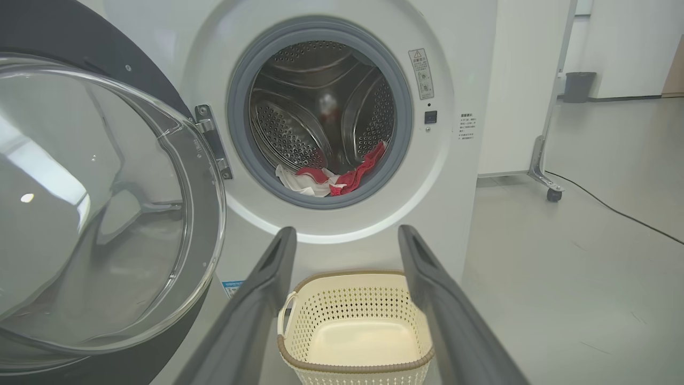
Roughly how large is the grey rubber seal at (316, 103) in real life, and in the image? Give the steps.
True span ≈ 33.0 cm
Edges: (285, 22), (355, 203)
Apparent span = √((355 - 285)² + (203 - 22)²) = 194 px
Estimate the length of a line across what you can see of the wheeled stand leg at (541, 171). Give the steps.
True span ≈ 24.4 cm
Edges: (533, 149), (553, 201)
Apparent span = √((553 - 533)² + (201 - 149)²) = 56 px
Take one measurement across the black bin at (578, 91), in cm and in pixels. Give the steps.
True span ≈ 29.6 cm
Edges: (577, 102), (581, 72)
Apparent span = √((581 - 577)² + (102 - 72)²) = 30 px
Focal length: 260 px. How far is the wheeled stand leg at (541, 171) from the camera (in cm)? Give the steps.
Depth = focal length × true span / apparent span = 260 × 24.4 / 56 = 113.3 cm
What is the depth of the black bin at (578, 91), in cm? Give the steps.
Depth = focal length × true span / apparent span = 260 × 29.6 / 30 = 256.5 cm
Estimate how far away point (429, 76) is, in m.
0.428
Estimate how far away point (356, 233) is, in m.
0.568
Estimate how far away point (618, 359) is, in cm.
50.0
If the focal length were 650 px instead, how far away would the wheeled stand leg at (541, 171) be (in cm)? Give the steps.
Depth = focal length × true span / apparent span = 650 × 24.4 / 56 = 283.2 cm
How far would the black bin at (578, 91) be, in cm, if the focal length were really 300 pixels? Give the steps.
Depth = focal length × true span / apparent span = 300 × 29.6 / 30 = 296.0 cm
